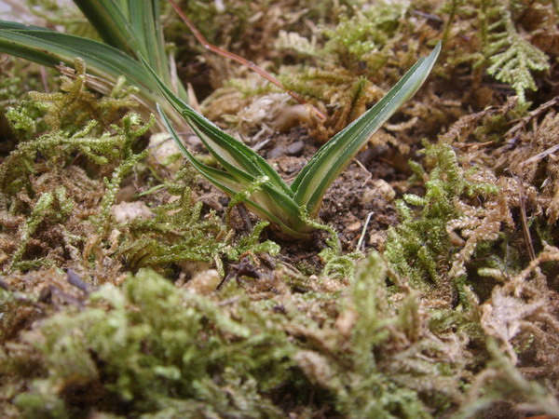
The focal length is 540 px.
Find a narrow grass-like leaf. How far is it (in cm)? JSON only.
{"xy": [356, 138], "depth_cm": 9.3}
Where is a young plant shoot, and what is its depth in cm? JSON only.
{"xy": [311, 177], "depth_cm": 9.5}
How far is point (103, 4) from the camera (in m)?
0.112
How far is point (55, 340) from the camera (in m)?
0.068
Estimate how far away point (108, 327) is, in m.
0.068
